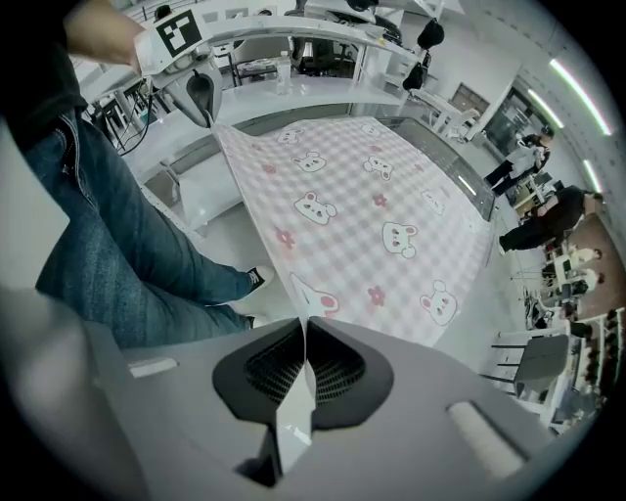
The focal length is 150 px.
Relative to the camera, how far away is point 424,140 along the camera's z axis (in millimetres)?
490

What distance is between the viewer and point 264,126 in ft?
3.53

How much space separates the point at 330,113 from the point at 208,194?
1476 millimetres

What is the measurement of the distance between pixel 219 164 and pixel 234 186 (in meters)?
0.32

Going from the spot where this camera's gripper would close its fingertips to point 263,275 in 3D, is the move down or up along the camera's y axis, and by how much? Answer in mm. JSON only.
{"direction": "down", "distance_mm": 122}

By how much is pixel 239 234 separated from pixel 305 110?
1331 millimetres

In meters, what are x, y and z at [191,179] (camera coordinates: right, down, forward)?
(-0.969, -0.532, 0.933)

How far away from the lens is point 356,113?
50.95 inches

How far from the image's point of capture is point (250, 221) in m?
1.03

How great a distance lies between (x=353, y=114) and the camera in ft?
4.38

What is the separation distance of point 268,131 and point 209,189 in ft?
2.48

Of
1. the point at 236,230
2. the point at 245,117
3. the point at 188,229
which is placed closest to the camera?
the point at 245,117

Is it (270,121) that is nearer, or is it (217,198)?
(217,198)

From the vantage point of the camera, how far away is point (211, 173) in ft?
3.16

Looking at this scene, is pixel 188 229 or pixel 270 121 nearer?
pixel 188 229

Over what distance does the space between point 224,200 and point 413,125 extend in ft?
3.91

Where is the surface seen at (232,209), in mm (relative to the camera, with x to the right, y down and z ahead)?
(-621, -280, 1056)

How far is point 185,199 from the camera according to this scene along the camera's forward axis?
2.833ft

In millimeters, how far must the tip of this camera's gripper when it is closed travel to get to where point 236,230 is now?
1055

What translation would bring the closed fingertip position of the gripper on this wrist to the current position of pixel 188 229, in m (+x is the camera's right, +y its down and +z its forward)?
(-0.795, -0.160, 0.687)

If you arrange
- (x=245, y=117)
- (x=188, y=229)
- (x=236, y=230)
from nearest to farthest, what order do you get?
(x=245, y=117) → (x=188, y=229) → (x=236, y=230)

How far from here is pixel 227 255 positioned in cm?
92.8

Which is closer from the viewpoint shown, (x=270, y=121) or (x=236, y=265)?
(x=236, y=265)

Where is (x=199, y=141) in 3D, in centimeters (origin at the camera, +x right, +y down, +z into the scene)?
(-93.7, -86.7, 89.4)

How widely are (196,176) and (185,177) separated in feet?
0.39

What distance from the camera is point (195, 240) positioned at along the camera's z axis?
2.957 feet
